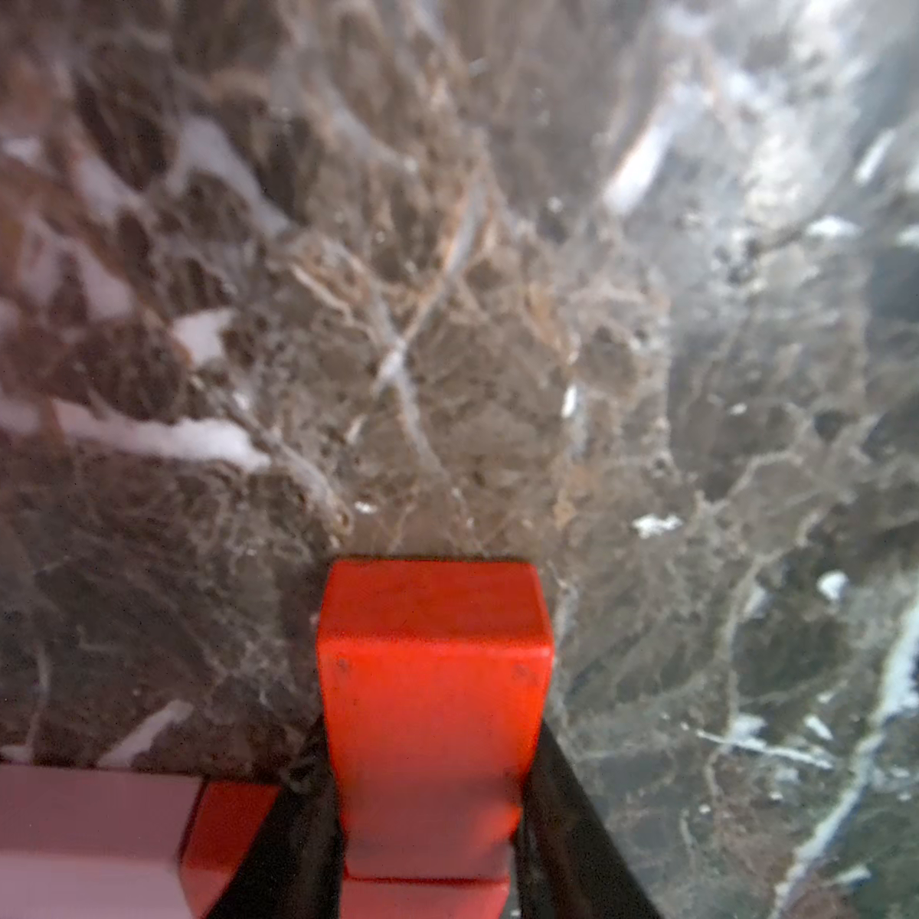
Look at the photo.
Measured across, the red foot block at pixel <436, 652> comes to 2.9 centimeters.
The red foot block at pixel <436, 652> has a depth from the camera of 6.2 centimeters.
